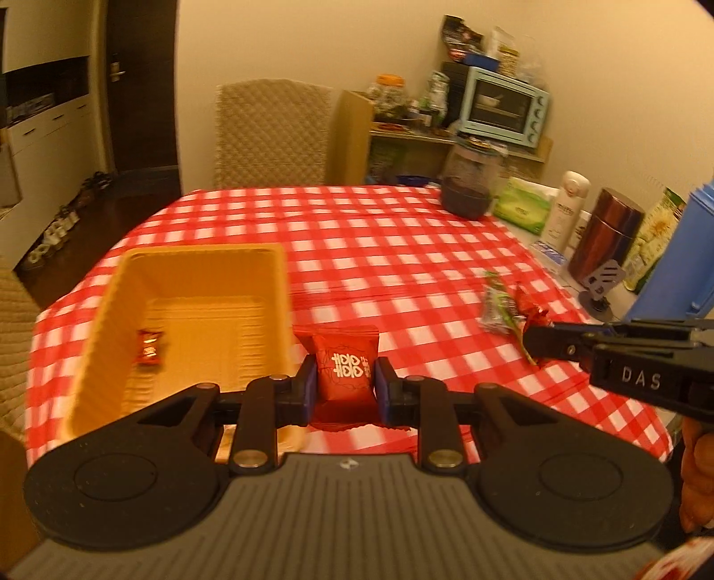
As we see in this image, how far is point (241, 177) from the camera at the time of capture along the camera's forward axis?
121.3 cm

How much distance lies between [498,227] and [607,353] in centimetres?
63.9

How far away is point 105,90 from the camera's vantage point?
205.7 cm

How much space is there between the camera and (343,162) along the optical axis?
1.387 meters

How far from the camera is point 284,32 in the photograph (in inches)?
43.04

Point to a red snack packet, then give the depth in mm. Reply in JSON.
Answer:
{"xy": [345, 373], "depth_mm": 139}

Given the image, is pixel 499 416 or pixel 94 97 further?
pixel 94 97

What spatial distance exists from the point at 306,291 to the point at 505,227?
19.88 inches

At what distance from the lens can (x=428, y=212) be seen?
2.298 feet

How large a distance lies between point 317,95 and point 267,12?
1.568ft

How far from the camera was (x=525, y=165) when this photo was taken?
1372 millimetres

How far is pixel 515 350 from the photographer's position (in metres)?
0.408

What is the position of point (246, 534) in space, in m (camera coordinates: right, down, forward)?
(-0.016, 0.040, 0.039)

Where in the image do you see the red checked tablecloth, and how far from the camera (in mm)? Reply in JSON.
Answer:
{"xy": [392, 241], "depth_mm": 588}

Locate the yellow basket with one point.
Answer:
[267,286]

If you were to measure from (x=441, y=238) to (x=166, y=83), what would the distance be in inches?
115.24

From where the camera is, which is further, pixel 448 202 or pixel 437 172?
pixel 437 172

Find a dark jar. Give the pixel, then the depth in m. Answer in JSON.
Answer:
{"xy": [468, 188], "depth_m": 0.665}

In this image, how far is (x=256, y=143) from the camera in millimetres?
1159

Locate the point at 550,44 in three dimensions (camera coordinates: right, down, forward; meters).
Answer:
(0.956, -1.118, 1.048)

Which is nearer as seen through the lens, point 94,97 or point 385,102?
point 385,102
